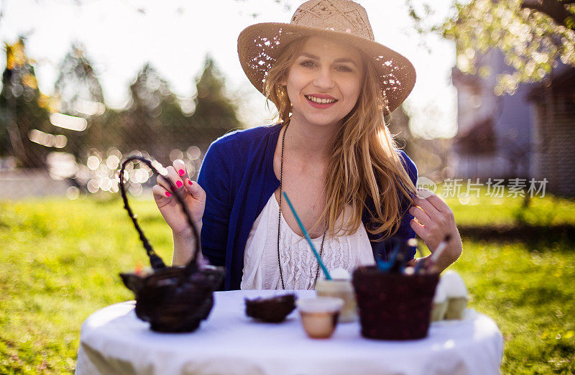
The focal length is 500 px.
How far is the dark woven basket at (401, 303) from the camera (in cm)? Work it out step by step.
Opposite edges: (351, 282), (439, 282)
Actual span ≈ 19.3 cm
Apparent span = 439 - 351 = 88 px
Depth = focal length * actual span / apparent span = 500 * 19.3 / 88 = 109.7 cm
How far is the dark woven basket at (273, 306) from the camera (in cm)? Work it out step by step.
Opposite edges: (245, 312), (296, 306)
Actual span ≈ 13.6 cm
Apparent span = sqrt((296 - 245)^2 + (312 - 306)^2) = 51 px
Depth = focal length * actual span / apparent span = 500 * 13.6 / 51 = 133.3 cm
